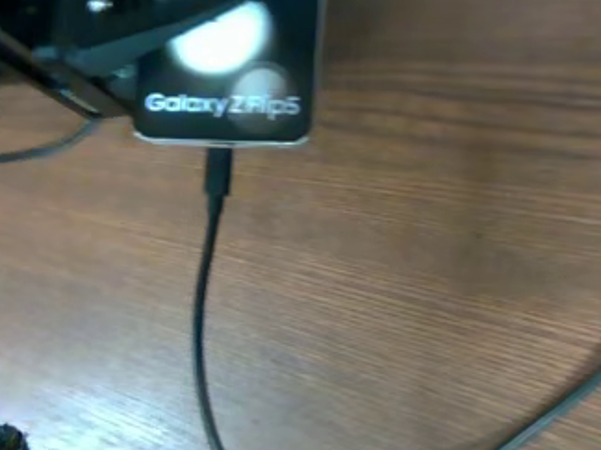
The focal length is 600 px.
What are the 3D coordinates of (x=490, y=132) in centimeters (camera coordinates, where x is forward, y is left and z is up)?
(24.9, -8.0, 3.9)

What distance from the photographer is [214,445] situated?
28.5cm

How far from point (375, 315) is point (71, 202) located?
0.237m

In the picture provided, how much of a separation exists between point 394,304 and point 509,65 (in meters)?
0.112

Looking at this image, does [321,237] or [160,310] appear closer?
[321,237]

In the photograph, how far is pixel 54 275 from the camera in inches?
15.41

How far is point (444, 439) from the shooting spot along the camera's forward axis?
22.9 cm

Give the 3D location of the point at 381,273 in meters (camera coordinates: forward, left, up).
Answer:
(0.262, -0.036, -0.021)

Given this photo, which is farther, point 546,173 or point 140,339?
point 140,339

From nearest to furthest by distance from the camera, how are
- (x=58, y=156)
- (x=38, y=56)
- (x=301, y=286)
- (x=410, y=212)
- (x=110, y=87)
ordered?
(x=38, y=56) → (x=110, y=87) → (x=410, y=212) → (x=301, y=286) → (x=58, y=156)

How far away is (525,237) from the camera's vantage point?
230mm

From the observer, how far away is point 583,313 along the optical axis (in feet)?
0.695

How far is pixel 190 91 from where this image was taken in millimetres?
230

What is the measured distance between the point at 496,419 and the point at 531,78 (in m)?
0.137

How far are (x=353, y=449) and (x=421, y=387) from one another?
4.0cm

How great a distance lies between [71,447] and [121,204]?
0.473 feet

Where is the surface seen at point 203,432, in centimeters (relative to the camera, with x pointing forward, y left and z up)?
(29.5, 4.8, -10.2)

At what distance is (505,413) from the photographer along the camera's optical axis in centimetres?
21.9

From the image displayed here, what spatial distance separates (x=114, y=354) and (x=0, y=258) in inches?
5.77

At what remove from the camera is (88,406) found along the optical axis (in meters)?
0.345

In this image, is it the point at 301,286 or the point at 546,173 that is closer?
the point at 546,173

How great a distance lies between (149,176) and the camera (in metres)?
0.363

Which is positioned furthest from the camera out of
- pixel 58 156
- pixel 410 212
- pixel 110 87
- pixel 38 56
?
pixel 58 156
